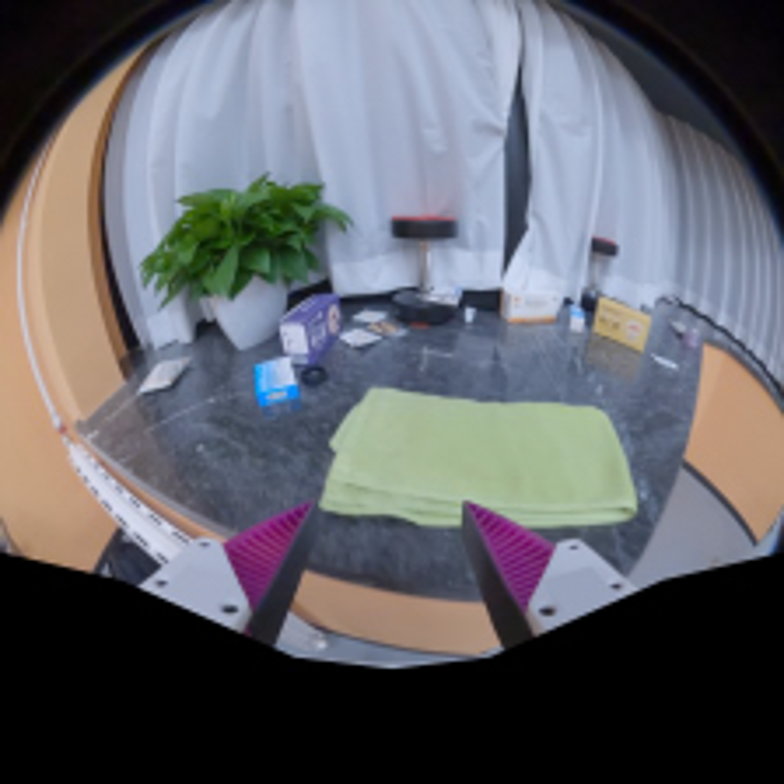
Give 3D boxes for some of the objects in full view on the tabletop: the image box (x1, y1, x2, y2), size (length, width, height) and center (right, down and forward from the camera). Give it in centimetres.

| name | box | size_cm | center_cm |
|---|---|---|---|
| green folded towel | [322, 388, 637, 528] | [39.0, 20.2, 2.9] | [12.2, 8.0, 36.8] |

